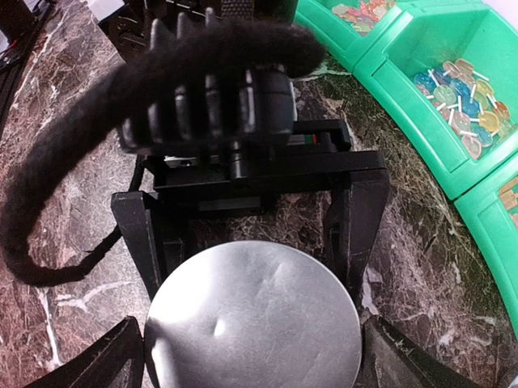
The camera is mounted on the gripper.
Want the green bin at (426, 36) farther from the image centre? Push it from which side, left or right? Left.
If this photo were printed across a two-page spread, which page would the green bin at (426, 36) be on, right or left? Right.
